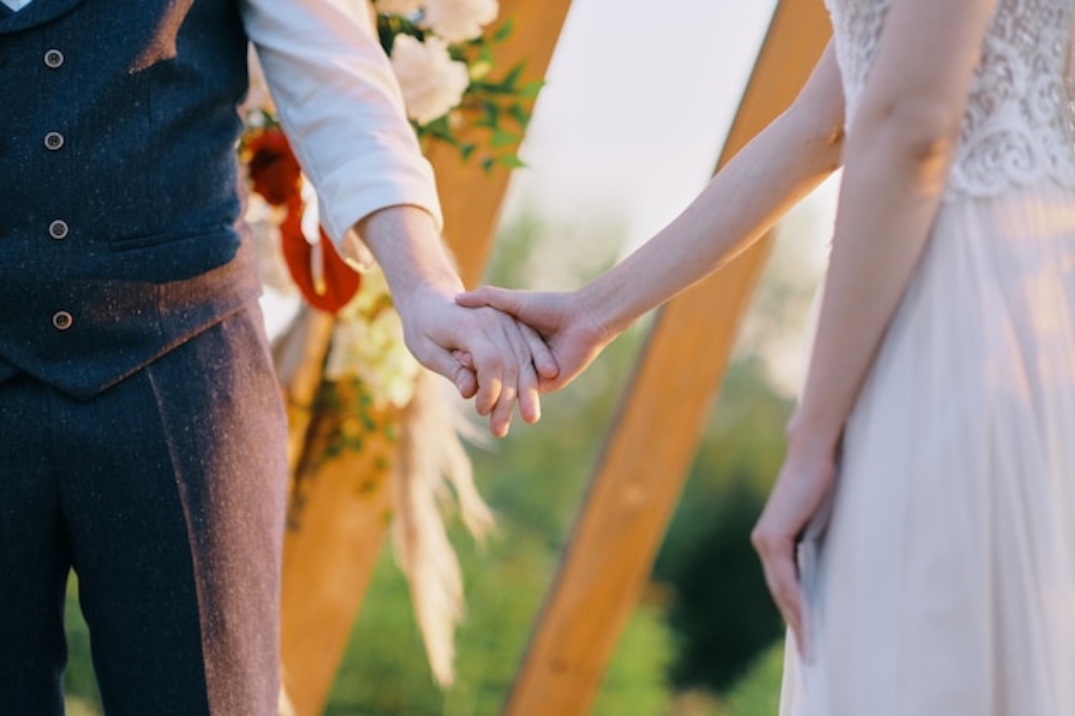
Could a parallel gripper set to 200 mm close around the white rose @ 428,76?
yes

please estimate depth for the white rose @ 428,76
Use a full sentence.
The white rose @ 428,76 sits 76.6 in from the camera.

